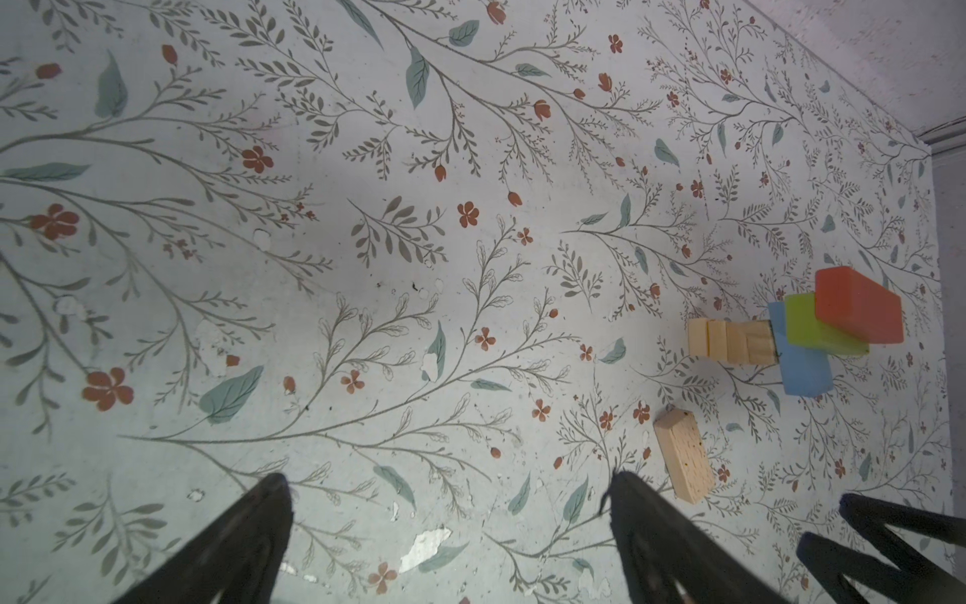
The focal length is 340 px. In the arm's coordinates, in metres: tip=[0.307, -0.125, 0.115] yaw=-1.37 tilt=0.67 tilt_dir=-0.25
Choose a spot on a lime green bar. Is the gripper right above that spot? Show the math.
Lime green bar: at (810, 334)
Where the gripper would land: (388, 415)
Gap right in the picture ≈ 0.246 m
Gap up in the picture ≈ 0.044 m
Picture right, in the arm's axes = (cos(yaw), sin(yaw)) = (cos(-1.37), sin(-1.37)) = (0.199, -0.980)
Picture up, in the arm's axes = (-sin(yaw), cos(yaw)) = (0.980, 0.199)
Move = gap right × picture right + gap up × picture up = 0.246 × (0.199, -0.980) + 0.044 × (0.980, 0.199) = (0.092, -0.232) m
New position = tip + move = (0.307, -0.125) + (0.092, -0.232) = (0.399, -0.357) m
Distance to move = √(0.092² + (-0.232)²) = 0.250 m
Lined up (within 0.02 m)? 0.250 ≥ 0.02, so no
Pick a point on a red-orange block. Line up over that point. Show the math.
Red-orange block: at (857, 305)
Where the gripper would land: (388, 415)
Gap right in the picture ≈ 0.250 m
Gap up in the picture ≈ 0.059 m
Picture right, in the arm's axes = (cos(yaw), sin(yaw)) = (cos(-1.37), sin(-1.37)) = (0.199, -0.980)
Picture up, in the arm's axes = (-sin(yaw), cos(yaw)) = (0.980, 0.199)
Move = gap right × picture right + gap up × picture up = 0.250 × (0.199, -0.980) + 0.059 × (0.980, 0.199) = (0.108, -0.233) m
New position = tip + move = (0.307, -0.125) + (0.108, -0.233) = (0.415, -0.358) m
Distance to move = √(0.108² + (-0.233)²) = 0.257 m
Lined up already (within 0.02 m)? 0.257 ≥ 0.02, so no
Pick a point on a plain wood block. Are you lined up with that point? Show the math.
Plain wood block: at (675, 429)
Where the gripper would land: (388, 415)
Gap right in the picture ≈ 0.218 m
Gap up in the picture ≈ -0.022 m
Picture right, in the arm's axes = (cos(yaw), sin(yaw)) = (cos(-1.37), sin(-1.37)) = (0.199, -0.980)
Picture up, in the arm's axes = (-sin(yaw), cos(yaw)) = (0.980, 0.199)
Move = gap right × picture right + gap up × picture up = 0.218 × (0.199, -0.980) + (-0.022) × (0.980, 0.199) = (0.022, -0.218) m
New position = tip + move = (0.307, -0.125) + (0.022, -0.218) = (0.329, -0.343) m
Distance to move = √(0.022² + (-0.218)²) = 0.219 m
Lined up (within 0.02 m)? 0.219 ≥ 0.02, so no
